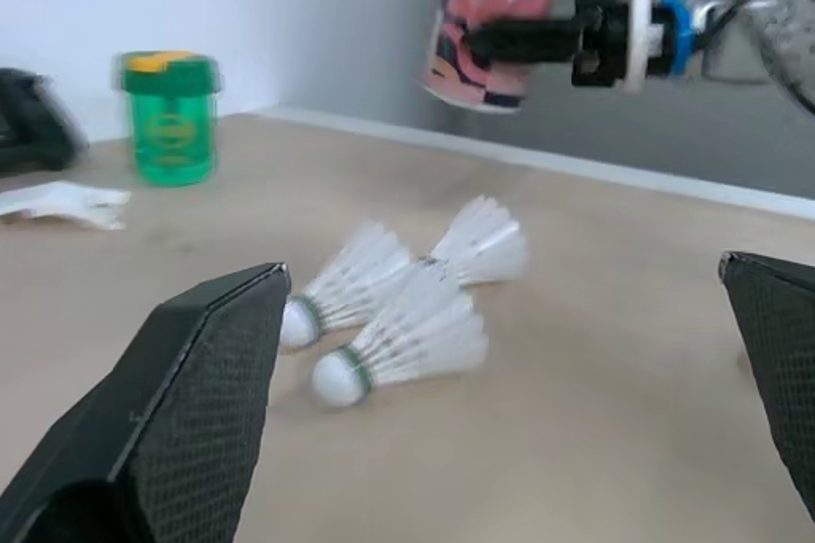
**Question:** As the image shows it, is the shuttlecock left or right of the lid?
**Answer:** Right

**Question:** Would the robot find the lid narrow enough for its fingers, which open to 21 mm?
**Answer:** Nope

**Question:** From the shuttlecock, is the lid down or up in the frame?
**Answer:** Up

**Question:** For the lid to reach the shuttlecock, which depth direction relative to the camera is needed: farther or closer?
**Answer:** Closer

